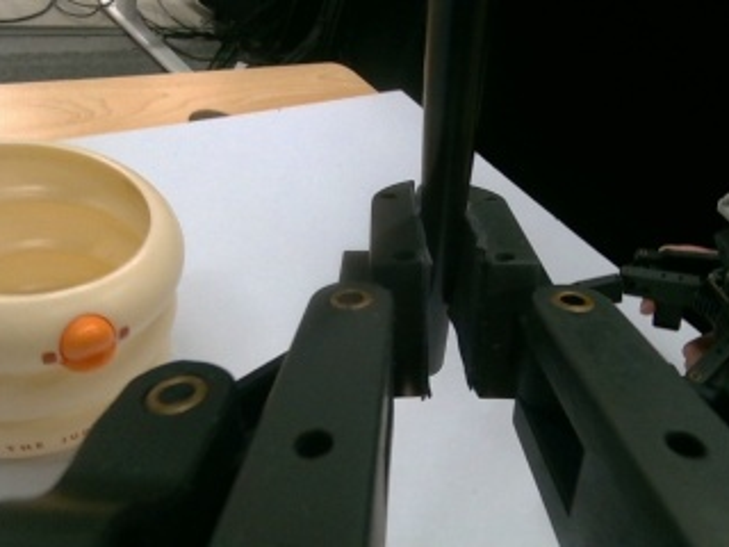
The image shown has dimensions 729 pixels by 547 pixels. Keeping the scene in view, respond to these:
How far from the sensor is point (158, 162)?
373 mm

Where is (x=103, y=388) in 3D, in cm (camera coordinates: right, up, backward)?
(-10.3, -4.6, -20.4)

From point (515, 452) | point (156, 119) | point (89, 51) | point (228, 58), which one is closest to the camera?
point (515, 452)

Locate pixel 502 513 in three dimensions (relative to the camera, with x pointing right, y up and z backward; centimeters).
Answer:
(7.8, -13.6, -27.4)

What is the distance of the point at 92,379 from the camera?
0.193 meters

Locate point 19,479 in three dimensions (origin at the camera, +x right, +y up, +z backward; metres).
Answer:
(-0.142, -0.085, -0.215)

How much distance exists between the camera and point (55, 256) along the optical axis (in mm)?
244

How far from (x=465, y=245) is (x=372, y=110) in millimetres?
487

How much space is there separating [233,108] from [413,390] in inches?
18.17

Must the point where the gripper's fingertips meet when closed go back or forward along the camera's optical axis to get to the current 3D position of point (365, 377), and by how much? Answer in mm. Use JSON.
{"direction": "back", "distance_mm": 44}

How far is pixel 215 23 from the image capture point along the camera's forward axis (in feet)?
6.595

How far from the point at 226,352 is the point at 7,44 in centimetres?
168.9

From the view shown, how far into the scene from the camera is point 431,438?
292mm

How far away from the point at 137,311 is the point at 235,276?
0.141m

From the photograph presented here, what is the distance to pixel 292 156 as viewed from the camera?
43.8cm

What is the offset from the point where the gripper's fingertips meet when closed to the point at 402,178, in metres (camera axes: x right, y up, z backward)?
(0.023, 0.086, -0.367)

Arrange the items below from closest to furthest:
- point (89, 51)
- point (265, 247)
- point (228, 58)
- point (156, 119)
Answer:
point (265, 247), point (156, 119), point (89, 51), point (228, 58)

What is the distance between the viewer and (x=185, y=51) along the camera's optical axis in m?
1.847

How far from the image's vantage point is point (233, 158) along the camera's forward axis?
40.6 centimetres

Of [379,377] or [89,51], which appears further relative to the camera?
[89,51]

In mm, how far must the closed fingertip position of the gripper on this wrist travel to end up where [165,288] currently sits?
127

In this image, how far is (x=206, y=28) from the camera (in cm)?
198.4

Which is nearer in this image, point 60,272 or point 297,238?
point 60,272

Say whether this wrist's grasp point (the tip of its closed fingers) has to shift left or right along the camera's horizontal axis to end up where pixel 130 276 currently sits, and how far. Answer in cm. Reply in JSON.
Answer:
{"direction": "left", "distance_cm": 9.6}

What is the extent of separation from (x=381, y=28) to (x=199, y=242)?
4.251 feet

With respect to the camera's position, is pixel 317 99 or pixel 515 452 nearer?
pixel 515 452
